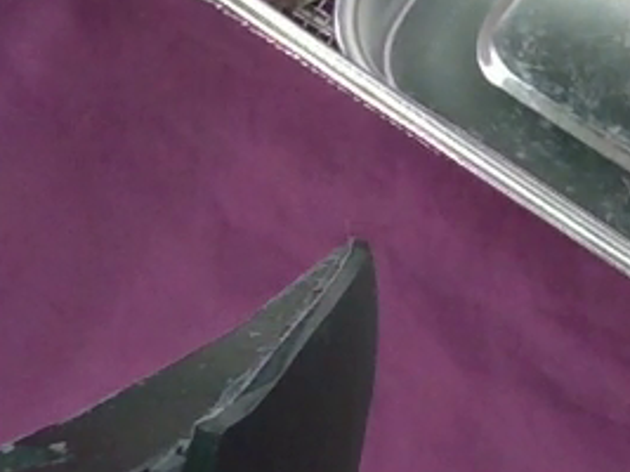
Estimate the camera's range to the point at (x=90, y=215).
a. 34.6 cm b. 16.9 cm c. 70.7 cm
a
Please estimate how far the point at (x=621, y=279) lies from the point at (x=90, y=215).
a. 9.0 cm b. 16.9 cm c. 4.8 cm
b
From where this photo was taken, how far away is the point at (x=621, y=279)?
a. 31.3 cm b. 65.4 cm
a
